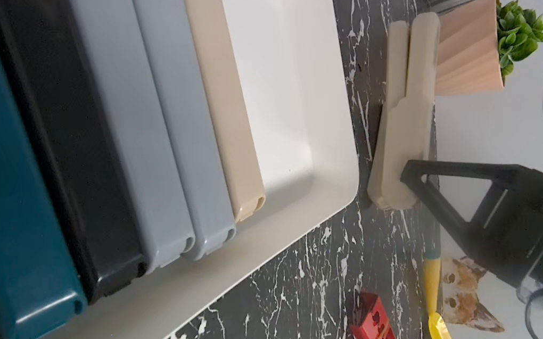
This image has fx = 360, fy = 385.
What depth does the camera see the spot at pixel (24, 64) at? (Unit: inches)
4.7
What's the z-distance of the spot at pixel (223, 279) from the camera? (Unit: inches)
7.0
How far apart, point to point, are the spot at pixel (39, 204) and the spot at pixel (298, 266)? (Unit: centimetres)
20.9
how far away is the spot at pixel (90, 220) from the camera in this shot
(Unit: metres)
0.130
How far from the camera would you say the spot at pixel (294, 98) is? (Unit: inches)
11.8
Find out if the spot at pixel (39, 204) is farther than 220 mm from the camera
No
